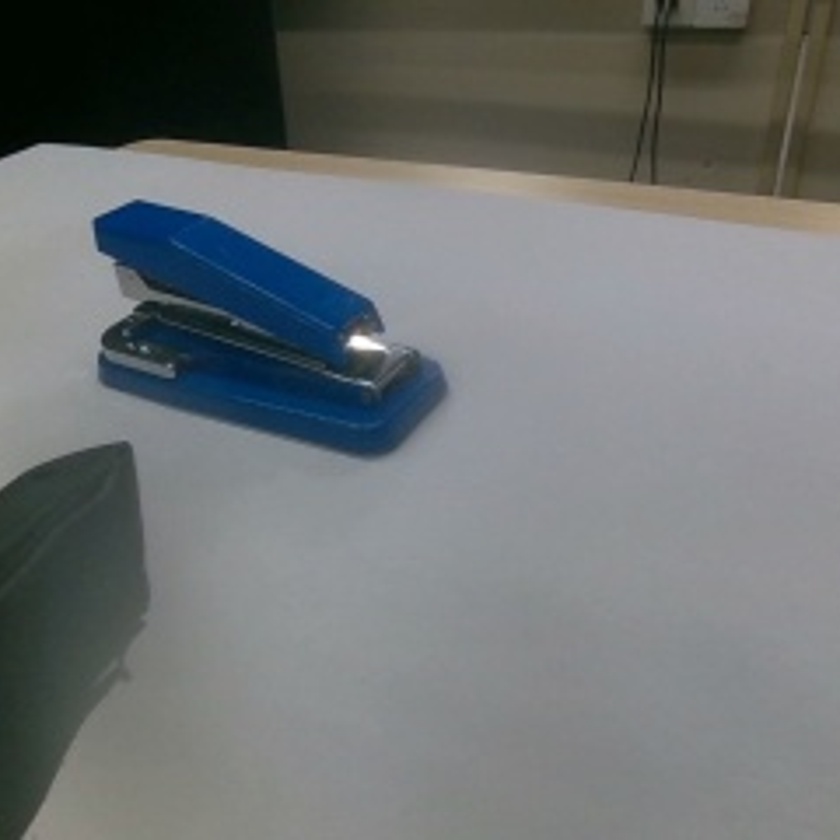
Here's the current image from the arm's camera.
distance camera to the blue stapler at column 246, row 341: 26.5 cm
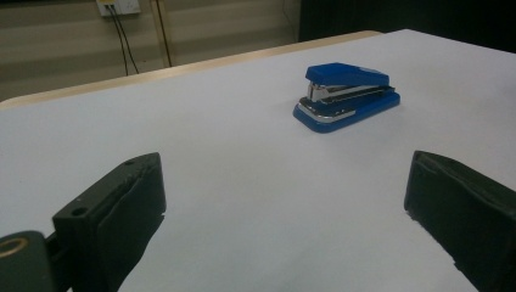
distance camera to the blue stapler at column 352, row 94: 29.8 cm
